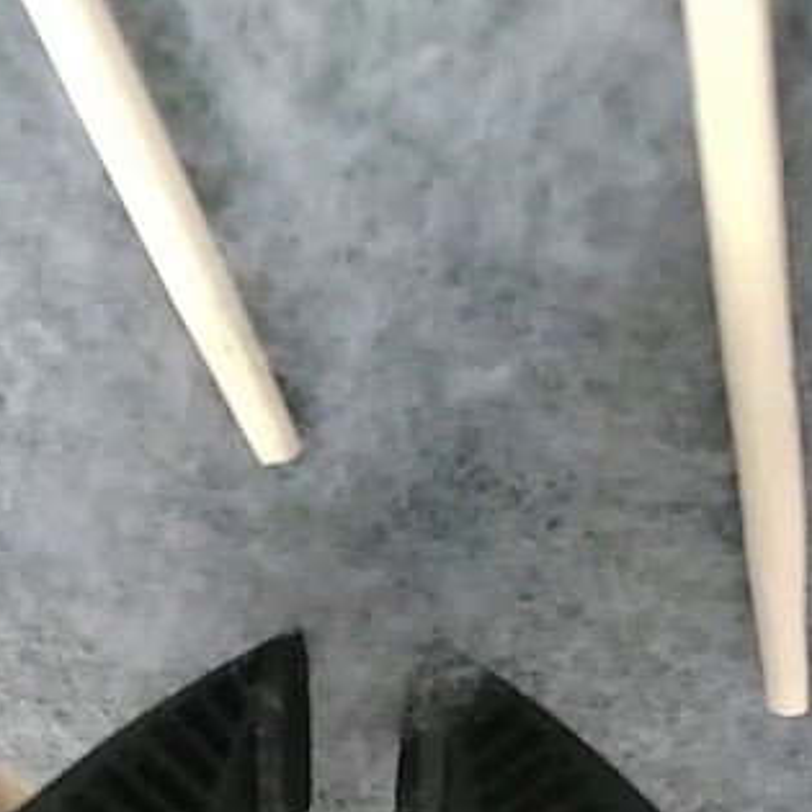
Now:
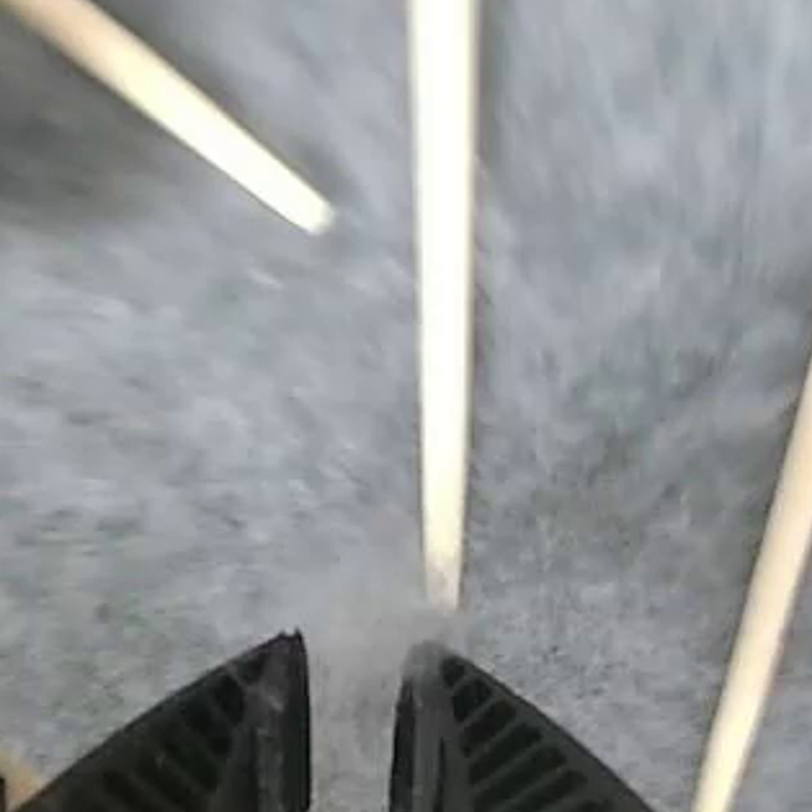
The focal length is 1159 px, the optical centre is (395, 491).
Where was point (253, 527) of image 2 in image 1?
[30, 403]
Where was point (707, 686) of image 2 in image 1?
[733, 494]
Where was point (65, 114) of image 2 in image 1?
out of view
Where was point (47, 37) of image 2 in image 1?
out of view
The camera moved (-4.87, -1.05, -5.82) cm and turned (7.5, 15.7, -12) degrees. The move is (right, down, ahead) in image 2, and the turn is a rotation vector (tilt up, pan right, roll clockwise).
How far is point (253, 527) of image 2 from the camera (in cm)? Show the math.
Same point in image 1: (30, 403)
Lens distortion: small
Without the rotation = (30, 403) rotated by (-7.5, -15.7, 12) degrees = (-342, 433)
Parallax in x = -342 - 253 = -595 px
Pixels from centre = -342 - 395 = -737 px
Depth = (focal length × move right - pixels from centre × move ahead) / parallax = (1159 × (-4.87) - (-737) × (-5.82)) / (-595) = (-5644.33 - 4289.34) / (-595) = -9933.67 / (-595) = 16.7 cm
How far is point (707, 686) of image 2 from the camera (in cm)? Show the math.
Same point in image 1: (733, 494)
Lens distortion: small
Without the rotation = (733, 494) rotated by (-7.5, -15.7, 12) degrees = (387, 679)
Parallax in x = 387 - 707 = -320 px
Pixels from centre = 387 - 395 = -8 px
Depth = (focal length × move right - pixels from centre × move ahead) / parallax = (1159 × (-4.87) - (-8) × (-5.82)) / (-320) = (-5644.33 - 46.56) / (-320) = -5690.89 / (-320) = 17.8 cm
